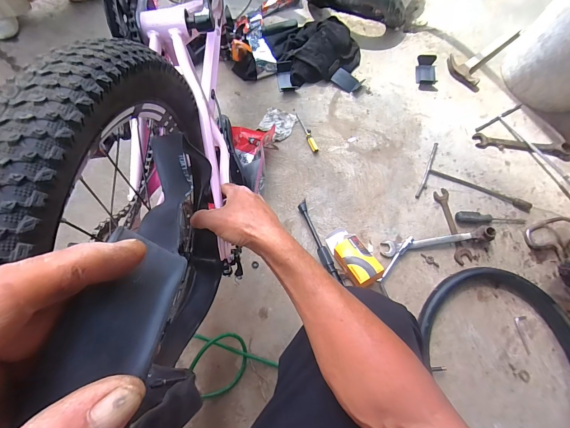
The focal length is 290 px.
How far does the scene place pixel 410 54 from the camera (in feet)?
3.262

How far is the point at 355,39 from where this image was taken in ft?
3.382

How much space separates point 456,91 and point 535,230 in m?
0.478

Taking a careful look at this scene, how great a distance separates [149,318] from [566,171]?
1144mm

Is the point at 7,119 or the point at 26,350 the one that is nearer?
the point at 26,350

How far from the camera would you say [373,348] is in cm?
28.3

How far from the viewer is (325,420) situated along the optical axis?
0.337 metres

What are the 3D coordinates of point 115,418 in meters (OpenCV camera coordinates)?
(-0.059, 0.072, 0.100)

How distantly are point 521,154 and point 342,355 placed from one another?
90.2cm

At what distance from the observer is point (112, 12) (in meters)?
0.372

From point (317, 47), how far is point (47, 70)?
0.885 meters

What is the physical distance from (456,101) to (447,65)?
143 millimetres

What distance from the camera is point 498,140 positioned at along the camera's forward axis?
839 mm

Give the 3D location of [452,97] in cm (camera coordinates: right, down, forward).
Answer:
(53.1, -36.8, 90.4)

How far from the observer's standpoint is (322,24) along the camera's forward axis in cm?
92.2

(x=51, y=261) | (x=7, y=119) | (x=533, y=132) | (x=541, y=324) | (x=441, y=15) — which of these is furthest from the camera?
(x=441, y=15)

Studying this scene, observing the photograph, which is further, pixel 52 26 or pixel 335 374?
pixel 52 26

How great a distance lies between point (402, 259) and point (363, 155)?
31.7 cm

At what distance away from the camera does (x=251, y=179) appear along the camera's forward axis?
2.584ft

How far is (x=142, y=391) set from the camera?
10.8 cm

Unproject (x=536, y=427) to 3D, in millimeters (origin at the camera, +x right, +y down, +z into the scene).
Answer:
(560, 475, 635)

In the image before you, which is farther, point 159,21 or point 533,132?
point 533,132

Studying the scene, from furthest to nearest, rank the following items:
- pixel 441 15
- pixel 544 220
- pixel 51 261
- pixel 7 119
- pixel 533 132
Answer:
1. pixel 441 15
2. pixel 533 132
3. pixel 544 220
4. pixel 7 119
5. pixel 51 261
